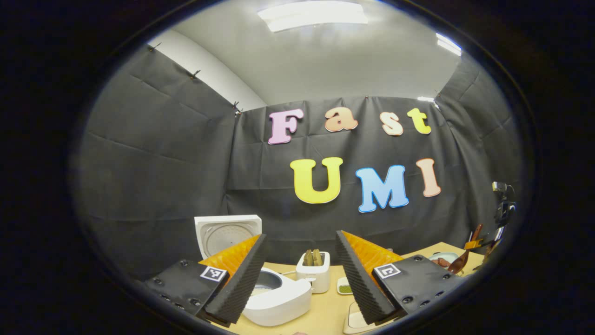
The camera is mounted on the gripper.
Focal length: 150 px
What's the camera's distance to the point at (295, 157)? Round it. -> That's 104cm.
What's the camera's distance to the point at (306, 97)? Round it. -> That's 278cm.
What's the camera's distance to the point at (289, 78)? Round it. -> That's 227cm.
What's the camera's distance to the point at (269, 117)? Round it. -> That's 124cm.
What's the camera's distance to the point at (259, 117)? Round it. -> That's 127cm.
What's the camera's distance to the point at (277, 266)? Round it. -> That's 82cm.
